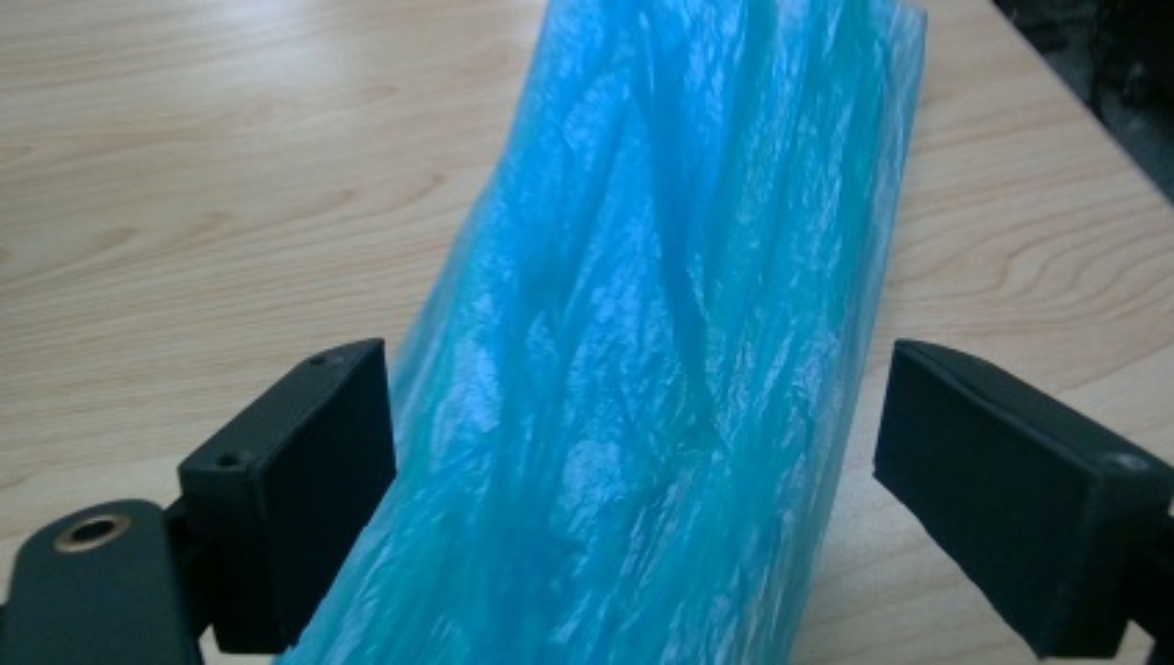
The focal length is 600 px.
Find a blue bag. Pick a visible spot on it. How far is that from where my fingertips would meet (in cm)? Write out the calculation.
Where the fingertips would meet: at (632, 367), depth ≈ 11.2 cm
Blue bag: at (624, 378), depth ≈ 15.8 cm
Forward = object depth − fingertip depth = 15.8 − 11.2 = 4.6 cm
Right of the fingertips ≈ 0.2 cm
Down from the fingertips ≈ 0.6 cm
Straight-line distance = √(forward² + right² + down²) = √(4.6² + 0.2² + 0.6²) = 4.6 cm
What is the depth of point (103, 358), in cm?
19.1
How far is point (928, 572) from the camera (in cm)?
13.0
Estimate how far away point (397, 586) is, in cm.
12.5
